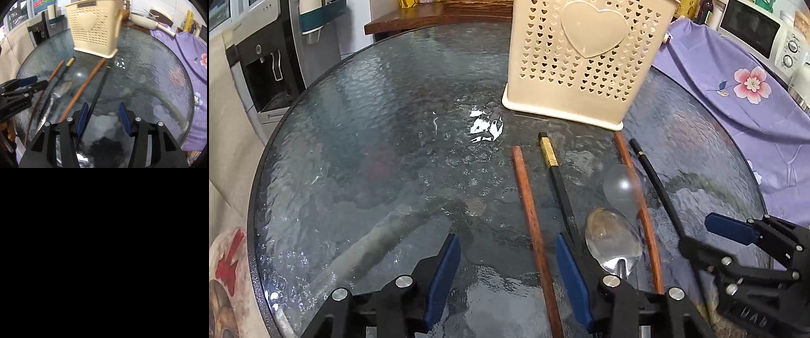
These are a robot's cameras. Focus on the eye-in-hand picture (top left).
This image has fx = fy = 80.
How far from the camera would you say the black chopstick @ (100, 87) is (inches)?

6 inches

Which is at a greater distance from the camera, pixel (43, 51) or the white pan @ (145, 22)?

the white pan @ (145, 22)

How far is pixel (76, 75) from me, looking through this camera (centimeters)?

17 centimeters

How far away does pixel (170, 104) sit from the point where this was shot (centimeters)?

13 centimeters

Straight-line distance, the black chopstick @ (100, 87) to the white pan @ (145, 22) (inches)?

27 inches

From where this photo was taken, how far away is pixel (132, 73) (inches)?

7 inches

